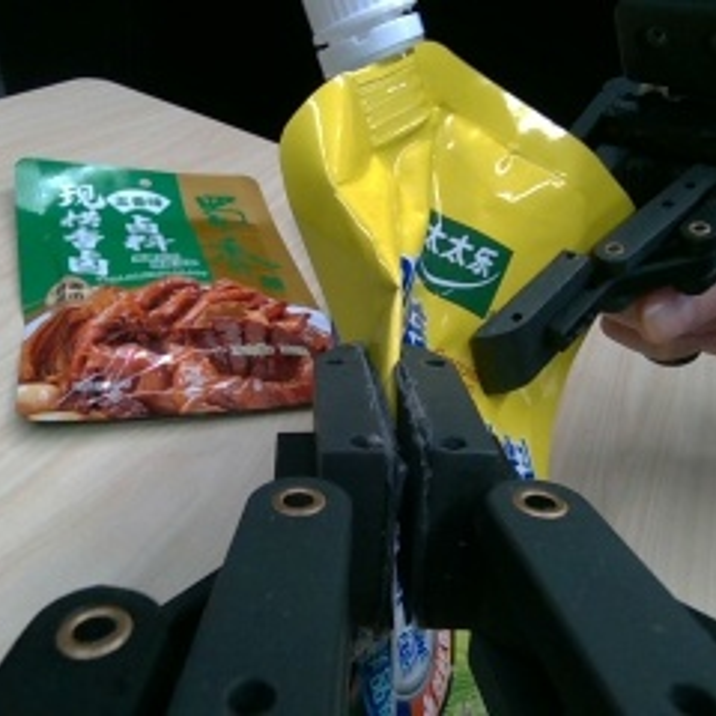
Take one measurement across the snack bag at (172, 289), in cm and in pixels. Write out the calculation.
Real size ≈ 15.6 cm
Endpoints: (22, 289), (305, 289)
Apparent size = 305 - 22 = 283 px
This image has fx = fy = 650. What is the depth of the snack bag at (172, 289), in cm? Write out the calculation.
Distance = focal length * real size / apparent size = 650 * 15.6 / 283 = 35.8 cm
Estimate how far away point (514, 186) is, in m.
0.17
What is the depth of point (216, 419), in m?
0.30
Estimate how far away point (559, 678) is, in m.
0.05
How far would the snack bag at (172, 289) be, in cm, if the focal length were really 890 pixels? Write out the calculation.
Distance = focal length * real size / apparent size = 890 * 15.6 / 283 = 49.1 cm
